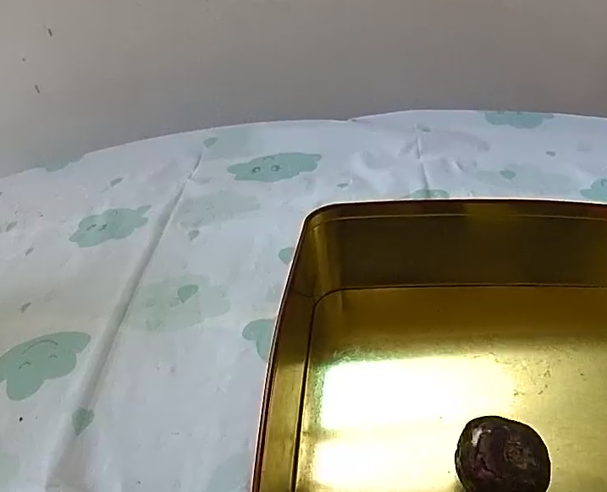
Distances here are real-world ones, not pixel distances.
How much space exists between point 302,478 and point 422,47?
1.542ft

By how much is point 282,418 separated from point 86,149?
56.5 centimetres

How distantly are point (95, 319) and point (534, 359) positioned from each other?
22.4 cm

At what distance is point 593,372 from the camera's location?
0.190 m

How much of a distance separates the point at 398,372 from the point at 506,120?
28.5cm

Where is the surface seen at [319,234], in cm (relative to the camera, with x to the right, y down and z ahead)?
(0.7, -0.5, 22.7)

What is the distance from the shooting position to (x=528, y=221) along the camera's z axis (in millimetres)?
217

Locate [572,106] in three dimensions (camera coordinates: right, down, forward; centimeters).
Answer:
(28.7, -17.4, 52.0)

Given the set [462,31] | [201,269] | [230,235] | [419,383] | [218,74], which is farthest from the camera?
[218,74]

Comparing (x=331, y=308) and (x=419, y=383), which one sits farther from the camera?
(x=331, y=308)

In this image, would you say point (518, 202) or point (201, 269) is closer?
point (518, 202)

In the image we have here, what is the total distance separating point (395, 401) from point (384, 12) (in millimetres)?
438

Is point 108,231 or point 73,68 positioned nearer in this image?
point 108,231

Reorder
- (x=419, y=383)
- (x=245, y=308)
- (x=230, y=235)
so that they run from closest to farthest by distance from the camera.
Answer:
(x=419, y=383) → (x=245, y=308) → (x=230, y=235)

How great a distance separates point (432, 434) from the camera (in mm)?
178

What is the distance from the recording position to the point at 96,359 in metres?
0.244

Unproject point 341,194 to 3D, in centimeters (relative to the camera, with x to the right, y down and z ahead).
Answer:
(2.4, -3.4, 33.5)

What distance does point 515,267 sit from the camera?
0.762 ft

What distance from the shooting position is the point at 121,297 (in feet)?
0.925

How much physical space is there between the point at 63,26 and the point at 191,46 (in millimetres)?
168

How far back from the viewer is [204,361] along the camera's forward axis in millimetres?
230

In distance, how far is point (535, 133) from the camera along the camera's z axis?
1.265 feet

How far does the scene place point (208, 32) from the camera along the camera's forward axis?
1.751ft
